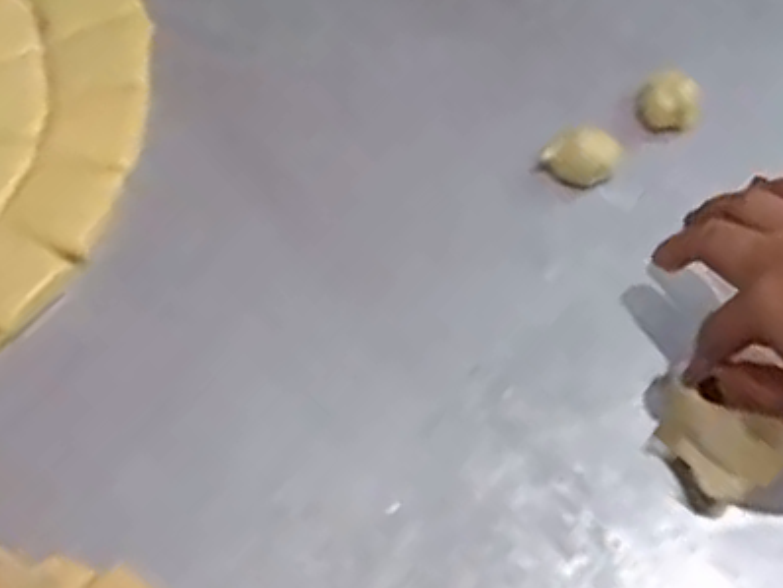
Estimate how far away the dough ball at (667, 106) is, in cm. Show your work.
Edges: (634, 103), (700, 103)
Actual size ≈ 3.4 cm
Size in the image = 700 - 634 = 66 px
Focal length ≈ 1220 px
Depth = focal length × actual size / size in the image = 1220 × 3.4 / 66 = 62.8 cm
